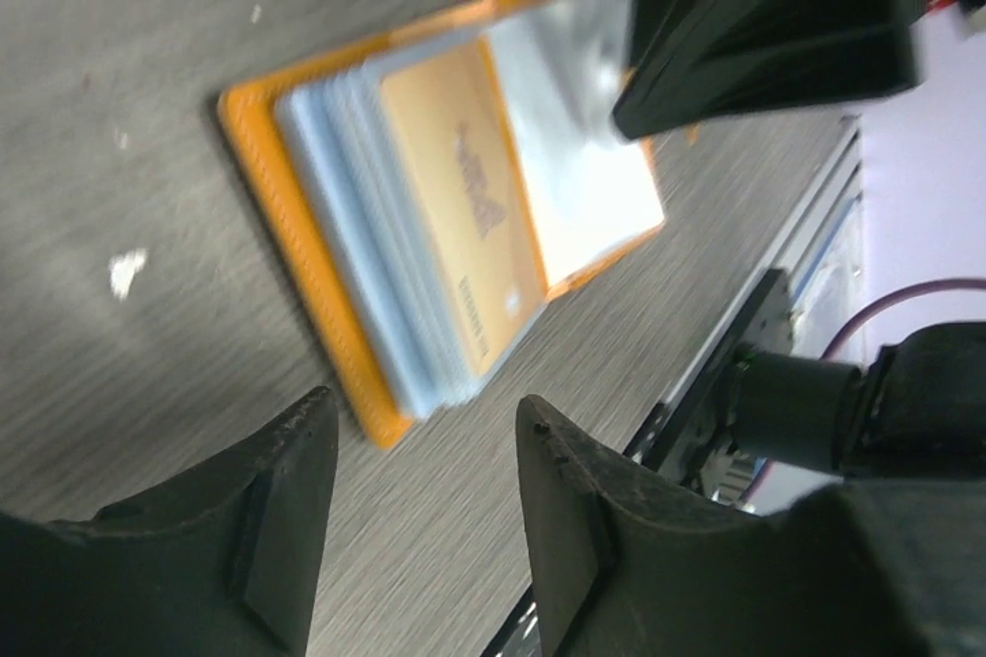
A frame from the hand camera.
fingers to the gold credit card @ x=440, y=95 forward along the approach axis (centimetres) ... 6
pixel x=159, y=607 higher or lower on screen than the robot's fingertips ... lower
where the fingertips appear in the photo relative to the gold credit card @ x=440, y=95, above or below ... below
